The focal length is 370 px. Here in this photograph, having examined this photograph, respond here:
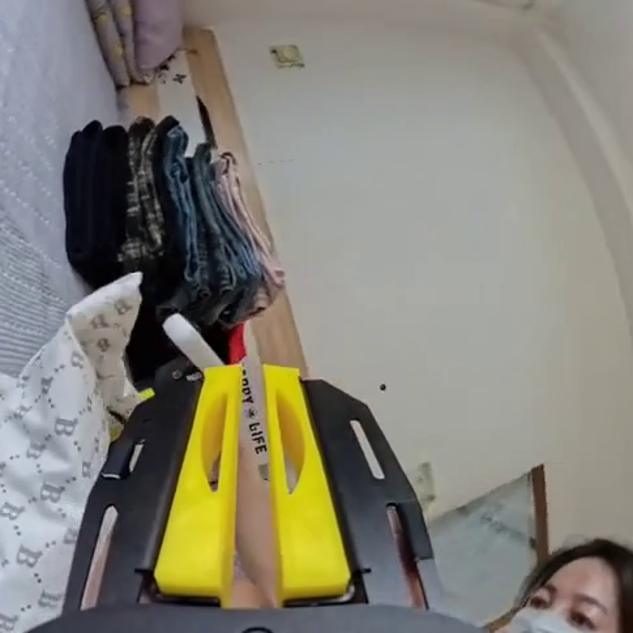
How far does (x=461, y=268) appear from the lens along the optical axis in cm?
166.3

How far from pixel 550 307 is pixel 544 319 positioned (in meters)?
0.081

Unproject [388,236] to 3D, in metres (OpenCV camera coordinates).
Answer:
(0.313, -0.343, 1.575)

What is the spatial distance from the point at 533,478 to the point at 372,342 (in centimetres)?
130.3

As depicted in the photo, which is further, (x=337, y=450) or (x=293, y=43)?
(x=293, y=43)

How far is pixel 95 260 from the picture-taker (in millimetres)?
619

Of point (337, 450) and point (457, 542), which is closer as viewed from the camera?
point (337, 450)

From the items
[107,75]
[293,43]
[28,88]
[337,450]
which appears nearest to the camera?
[337,450]

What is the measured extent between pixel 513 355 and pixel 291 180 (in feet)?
4.361

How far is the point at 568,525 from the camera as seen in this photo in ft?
5.887

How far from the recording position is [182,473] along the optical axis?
0.245 ft

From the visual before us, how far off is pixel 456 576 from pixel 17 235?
227.5cm

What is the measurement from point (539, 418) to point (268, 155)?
1.848m

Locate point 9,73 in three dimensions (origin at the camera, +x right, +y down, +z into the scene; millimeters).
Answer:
(-477, -421, 394)

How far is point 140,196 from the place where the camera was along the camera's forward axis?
27.30 inches

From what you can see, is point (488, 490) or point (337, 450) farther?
point (488, 490)

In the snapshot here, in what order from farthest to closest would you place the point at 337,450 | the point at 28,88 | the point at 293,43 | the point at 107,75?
the point at 293,43, the point at 107,75, the point at 28,88, the point at 337,450

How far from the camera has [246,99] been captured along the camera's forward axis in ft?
4.842

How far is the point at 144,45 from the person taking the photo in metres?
1.162

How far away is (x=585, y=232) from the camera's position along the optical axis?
1961 millimetres

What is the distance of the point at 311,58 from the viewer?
1587 mm

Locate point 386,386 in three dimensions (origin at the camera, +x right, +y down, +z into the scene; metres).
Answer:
(0.297, 0.288, 1.505)

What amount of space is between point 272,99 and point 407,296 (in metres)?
1.058
